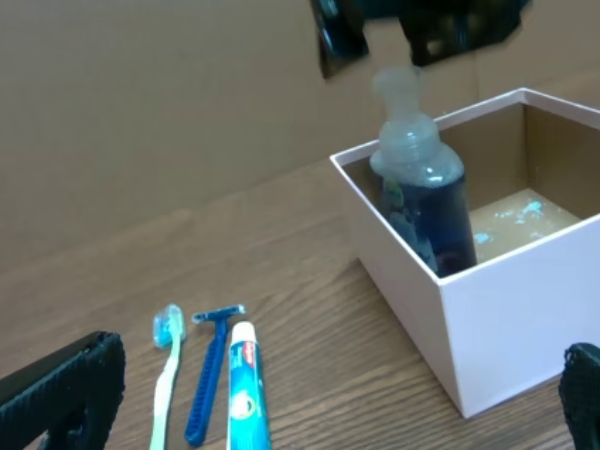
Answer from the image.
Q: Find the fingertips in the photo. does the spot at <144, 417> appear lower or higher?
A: In the photo, the spot at <144, 417> appears lower than the fingertips.
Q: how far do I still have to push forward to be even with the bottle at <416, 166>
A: 20.0 cm from the fingertips.
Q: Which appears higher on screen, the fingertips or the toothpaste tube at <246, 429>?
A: In the frame, the fingertips appear higher than the toothpaste tube at <246, 429>.
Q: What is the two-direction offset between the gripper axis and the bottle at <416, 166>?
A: The in-plane displacement from the gripper axis to the bottle at <416, 166> amounts to 4.7 cm right and 3.9 cm down.
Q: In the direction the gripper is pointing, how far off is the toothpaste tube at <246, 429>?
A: The toothpaste tube at <246, 429>: 11.1 cm.
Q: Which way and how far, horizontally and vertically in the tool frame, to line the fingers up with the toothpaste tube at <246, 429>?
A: Move the gripper 5.6 cm left and 17.0 cm down.
